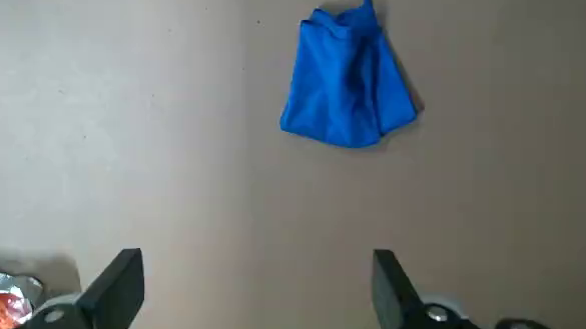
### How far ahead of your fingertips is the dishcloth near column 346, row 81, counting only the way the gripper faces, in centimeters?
approximately 27.9 cm

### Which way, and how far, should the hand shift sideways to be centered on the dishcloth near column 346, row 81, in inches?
right: 3.1 in

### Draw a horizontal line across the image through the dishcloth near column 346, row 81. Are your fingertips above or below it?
below

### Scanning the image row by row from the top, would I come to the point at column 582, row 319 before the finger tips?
no

